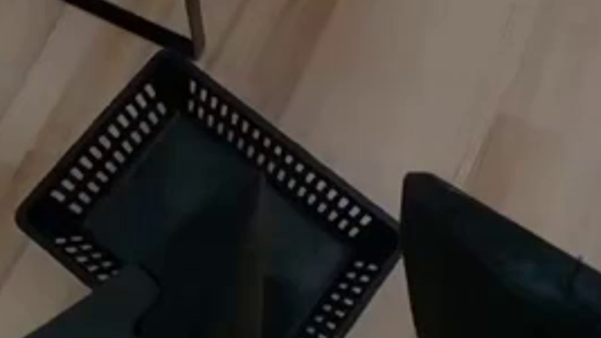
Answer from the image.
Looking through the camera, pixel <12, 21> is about 0.404m away.
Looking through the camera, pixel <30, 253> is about 0.383m away.
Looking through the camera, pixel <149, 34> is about 0.407m away.
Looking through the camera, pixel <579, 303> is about 0.070m away.
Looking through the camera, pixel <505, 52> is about 0.424m away.
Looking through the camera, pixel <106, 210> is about 0.389m away.
